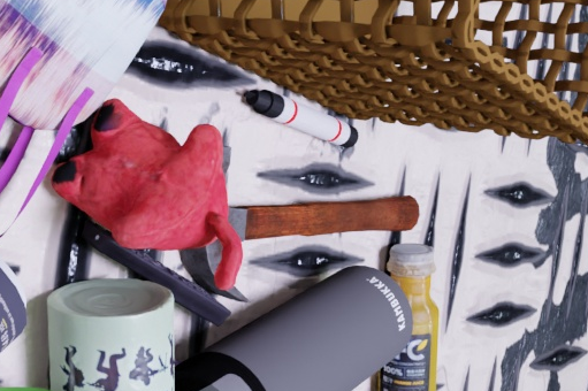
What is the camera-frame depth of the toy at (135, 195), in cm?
62.8
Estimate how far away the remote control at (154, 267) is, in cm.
68.9
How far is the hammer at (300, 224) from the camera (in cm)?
82.4
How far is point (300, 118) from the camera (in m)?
0.785
